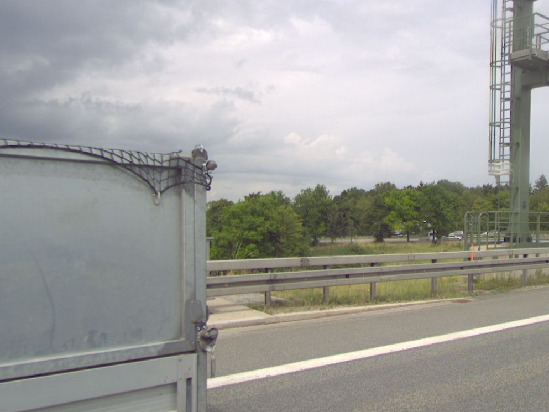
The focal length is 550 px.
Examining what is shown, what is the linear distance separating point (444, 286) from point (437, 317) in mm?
4304

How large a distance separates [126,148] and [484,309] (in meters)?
8.91

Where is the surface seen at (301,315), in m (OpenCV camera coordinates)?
(0.47, 1.78, 9.20)

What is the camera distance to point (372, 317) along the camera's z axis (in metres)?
9.09

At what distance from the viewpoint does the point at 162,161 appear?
237cm

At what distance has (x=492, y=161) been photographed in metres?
16.6

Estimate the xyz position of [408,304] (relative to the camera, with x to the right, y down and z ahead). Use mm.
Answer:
(2659, 1881, 10563)

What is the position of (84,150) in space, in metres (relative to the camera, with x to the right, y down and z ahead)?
(-0.70, -0.20, 2.16)

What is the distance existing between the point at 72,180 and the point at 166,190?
368mm

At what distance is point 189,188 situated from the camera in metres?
2.46

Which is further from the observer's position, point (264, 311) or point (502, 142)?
point (502, 142)

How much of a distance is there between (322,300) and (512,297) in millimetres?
4299

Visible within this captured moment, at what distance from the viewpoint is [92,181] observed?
7.27 feet

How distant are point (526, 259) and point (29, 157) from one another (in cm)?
1422

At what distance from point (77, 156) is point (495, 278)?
15.4m

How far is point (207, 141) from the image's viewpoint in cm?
248

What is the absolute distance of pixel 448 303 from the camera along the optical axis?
10.7 metres

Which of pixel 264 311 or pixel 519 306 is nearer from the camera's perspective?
pixel 264 311

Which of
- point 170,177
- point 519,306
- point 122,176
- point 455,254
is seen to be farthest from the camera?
point 455,254

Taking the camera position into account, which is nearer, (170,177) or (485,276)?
(170,177)

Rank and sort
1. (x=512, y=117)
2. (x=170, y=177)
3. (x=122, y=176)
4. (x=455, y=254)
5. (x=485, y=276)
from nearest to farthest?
(x=122, y=176) → (x=170, y=177) → (x=455, y=254) → (x=485, y=276) → (x=512, y=117)

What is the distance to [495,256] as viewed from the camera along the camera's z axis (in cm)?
1575

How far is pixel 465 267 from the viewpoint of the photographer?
41.3 ft
